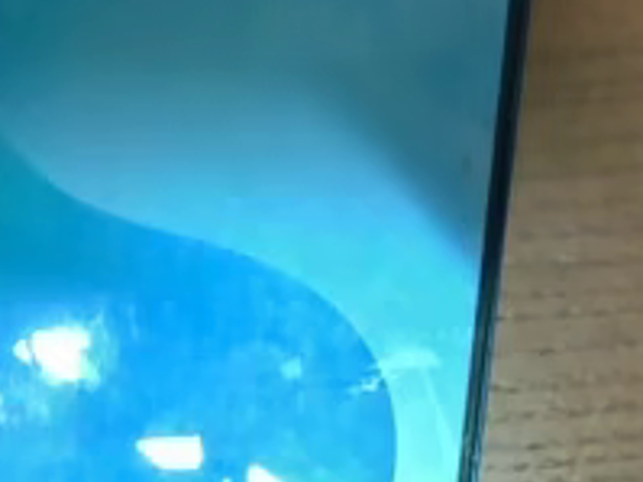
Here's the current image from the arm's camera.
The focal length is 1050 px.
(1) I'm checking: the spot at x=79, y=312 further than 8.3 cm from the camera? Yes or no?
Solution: yes
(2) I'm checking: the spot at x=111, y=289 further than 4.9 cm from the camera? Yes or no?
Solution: yes
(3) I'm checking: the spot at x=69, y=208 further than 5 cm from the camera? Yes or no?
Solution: yes
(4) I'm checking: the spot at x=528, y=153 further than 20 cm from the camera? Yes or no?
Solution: no
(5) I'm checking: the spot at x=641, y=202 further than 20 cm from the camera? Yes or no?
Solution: no
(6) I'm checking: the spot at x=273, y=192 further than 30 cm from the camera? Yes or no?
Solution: no
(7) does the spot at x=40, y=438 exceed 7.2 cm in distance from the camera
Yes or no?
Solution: yes
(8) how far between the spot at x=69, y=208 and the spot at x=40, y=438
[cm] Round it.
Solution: 3 cm
